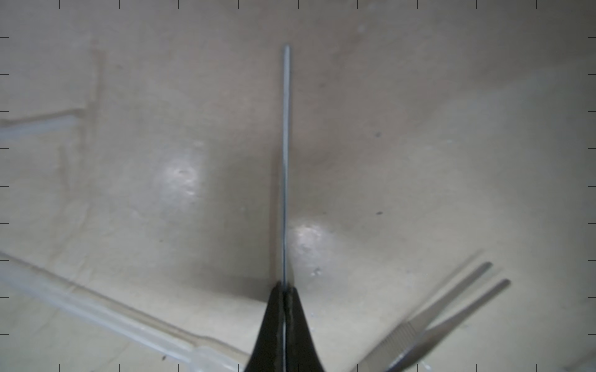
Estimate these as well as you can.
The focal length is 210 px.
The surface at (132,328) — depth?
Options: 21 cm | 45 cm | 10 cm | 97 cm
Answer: 10 cm
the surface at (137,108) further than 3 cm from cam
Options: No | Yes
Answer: Yes
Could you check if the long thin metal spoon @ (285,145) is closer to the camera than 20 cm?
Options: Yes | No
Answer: Yes
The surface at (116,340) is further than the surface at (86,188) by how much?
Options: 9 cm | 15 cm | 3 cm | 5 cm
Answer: 3 cm
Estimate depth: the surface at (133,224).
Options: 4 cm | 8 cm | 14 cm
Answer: 8 cm
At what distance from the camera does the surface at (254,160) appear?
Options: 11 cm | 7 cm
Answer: 7 cm
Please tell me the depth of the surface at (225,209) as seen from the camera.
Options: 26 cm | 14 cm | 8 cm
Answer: 8 cm
